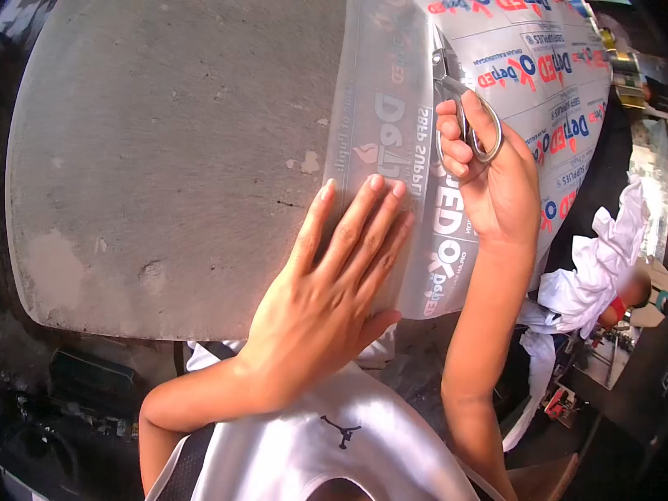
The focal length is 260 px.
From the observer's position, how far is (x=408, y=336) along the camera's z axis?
135.7 centimetres

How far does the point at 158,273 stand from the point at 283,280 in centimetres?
9.9

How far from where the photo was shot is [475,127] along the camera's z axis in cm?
16.7

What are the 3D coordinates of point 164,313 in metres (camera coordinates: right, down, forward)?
(-0.136, 0.053, 0.172)

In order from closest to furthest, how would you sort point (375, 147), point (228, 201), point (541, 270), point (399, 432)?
point (228, 201), point (375, 147), point (399, 432), point (541, 270)

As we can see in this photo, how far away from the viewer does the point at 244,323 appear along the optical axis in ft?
0.66

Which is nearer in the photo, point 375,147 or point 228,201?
point 228,201

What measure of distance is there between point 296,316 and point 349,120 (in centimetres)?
15.9

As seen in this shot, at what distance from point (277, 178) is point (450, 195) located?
0.580 ft

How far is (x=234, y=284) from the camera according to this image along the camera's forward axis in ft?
0.63

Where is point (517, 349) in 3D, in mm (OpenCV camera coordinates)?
(899, 481, 957)

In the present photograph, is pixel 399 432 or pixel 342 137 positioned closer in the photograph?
pixel 342 137

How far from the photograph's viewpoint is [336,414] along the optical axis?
0.28 meters

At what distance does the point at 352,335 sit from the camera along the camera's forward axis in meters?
0.21

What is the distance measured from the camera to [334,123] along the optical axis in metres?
0.18

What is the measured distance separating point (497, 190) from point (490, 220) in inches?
1.26

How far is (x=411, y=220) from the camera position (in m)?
0.23

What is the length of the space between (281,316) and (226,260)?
0.06 m

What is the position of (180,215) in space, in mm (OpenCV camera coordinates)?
(-110, -25, 162)

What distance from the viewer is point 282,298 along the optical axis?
0.618 ft

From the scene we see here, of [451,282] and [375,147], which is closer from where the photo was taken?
[375,147]

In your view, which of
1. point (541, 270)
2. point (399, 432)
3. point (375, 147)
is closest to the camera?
point (375, 147)

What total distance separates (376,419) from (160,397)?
0.26 meters
